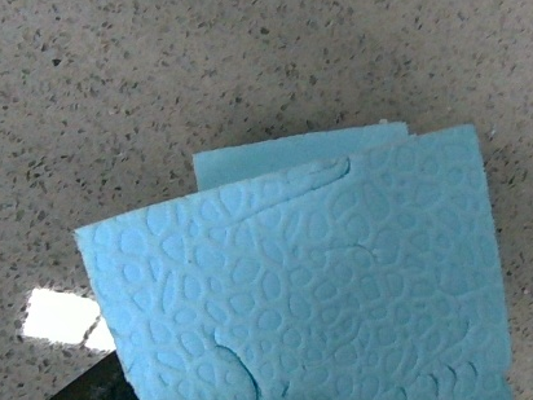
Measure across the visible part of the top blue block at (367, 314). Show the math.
Real size ≈ 5.9 cm
Opposite edges: (134, 391), (501, 271)
Size in pixels = √((501 - 134)² + (391 - 271)²) = 386 px
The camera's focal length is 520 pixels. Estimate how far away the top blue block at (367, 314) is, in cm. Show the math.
Depth = focal length × real size / size in pixels = 520 × 5.9 / 386 = 7.9 cm
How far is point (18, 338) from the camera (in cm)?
17.6
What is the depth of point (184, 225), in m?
0.073
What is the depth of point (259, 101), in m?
0.188
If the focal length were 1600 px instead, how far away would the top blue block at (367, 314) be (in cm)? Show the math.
Depth = focal length × real size / size in pixels = 1600 × 5.9 / 386 = 24.5 cm
